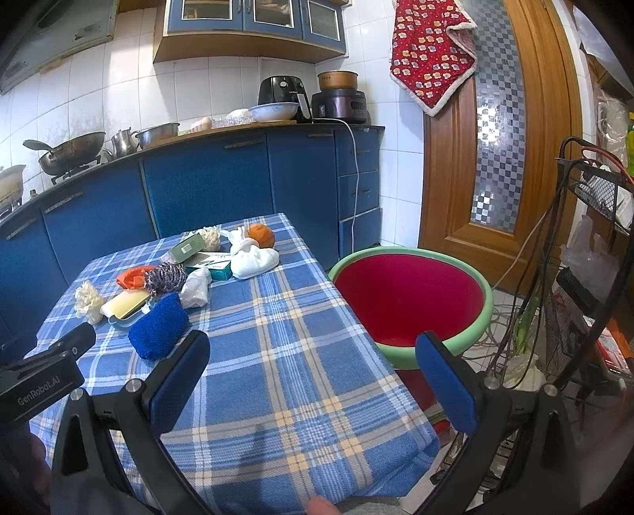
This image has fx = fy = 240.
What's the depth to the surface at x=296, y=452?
13 centimeters
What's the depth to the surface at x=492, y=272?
104 centimeters
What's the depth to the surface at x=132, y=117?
77 centimeters
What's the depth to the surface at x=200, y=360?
10 centimeters
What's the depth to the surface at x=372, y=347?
21 centimeters
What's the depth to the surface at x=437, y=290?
41 centimeters
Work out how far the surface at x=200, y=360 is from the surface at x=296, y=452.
10 centimeters
